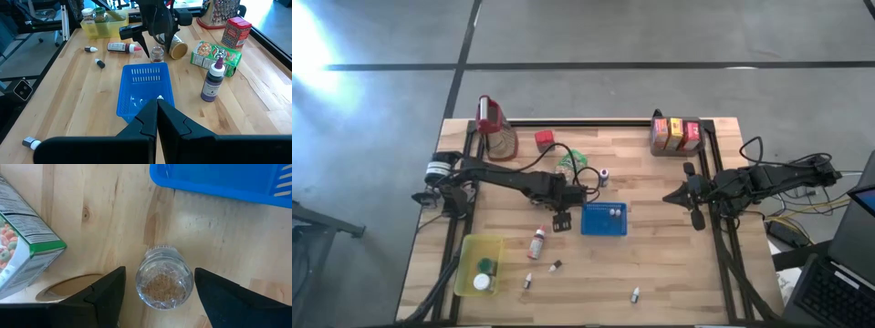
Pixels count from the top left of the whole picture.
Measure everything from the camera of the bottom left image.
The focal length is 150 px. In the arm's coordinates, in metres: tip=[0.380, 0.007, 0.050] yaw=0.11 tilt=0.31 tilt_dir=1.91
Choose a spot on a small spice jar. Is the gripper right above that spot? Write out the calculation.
Small spice jar: pixel (164, 278)
Where the gripper would land: (160, 273)
Error right in the picture ≈ 0.001 m
Error up in the picture ≈ 0.001 m
Picture right, in the arm's axes = (cos(yaw), sin(yaw)) = (cos(0.11), sin(0.11)) = (0.994, 0.110)
Picture up, in the arm's axes = (-sin(yaw), cos(yaw)) = (-0.110, 0.994)
Move = error right × picture right + error up × picture up = 0.001 × (0.994, 0.110) + 0.001 × (-0.110, 0.994) = (0.001, 0.001) m
Goal = tip + move = (0.380, 0.007) + (0.001, 0.001) = (0.381, 0.008) m
Distance to move = √(0.001² + 0.001²) = 0.001 m
Lined up (within 0.02 m)? 0.001 < 0.02, so yes
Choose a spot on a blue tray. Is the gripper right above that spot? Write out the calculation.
Blue tray: pixel (223, 182)
Where the gripper would land: (160, 273)
Error right in the picture ≈ 0.056 m
Error up in the picture ≈ 0.075 m
Picture right, in the arm's axes = (cos(yaw), sin(yaw)) = (cos(0.11), sin(0.11)) = (0.994, 0.110)
Picture up, in the arm's axes = (-sin(yaw), cos(yaw)) = (-0.110, 0.994)
Move = error right × picture right + error up × picture up = 0.056 × (0.994, 0.110) + 0.075 × (-0.110, 0.994) = (0.047, 0.081) m
Goal = tip + move = (0.380, 0.007) + (0.047, 0.081) = (0.427, 0.088) m
Distance to move = √(0.047² + 0.081²) = 0.094 m
Lined up (within 0.02 m)? 0.094 ≥ 0.02, so no
